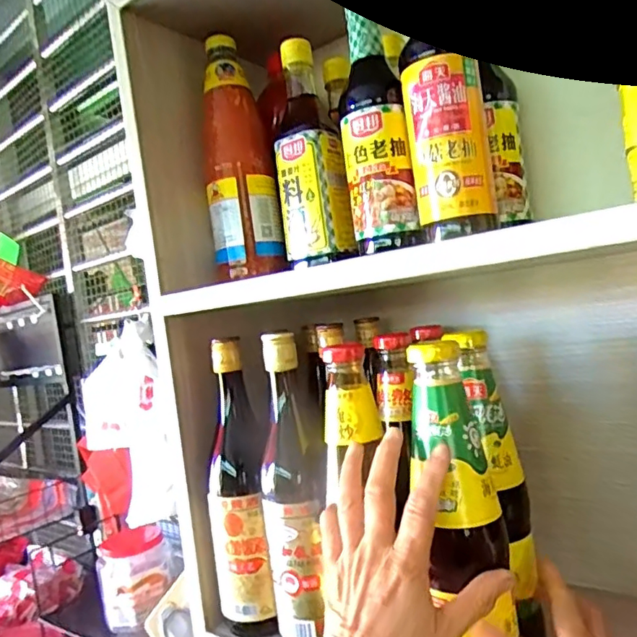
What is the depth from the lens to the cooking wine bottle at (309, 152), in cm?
56.5
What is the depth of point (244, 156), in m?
0.57
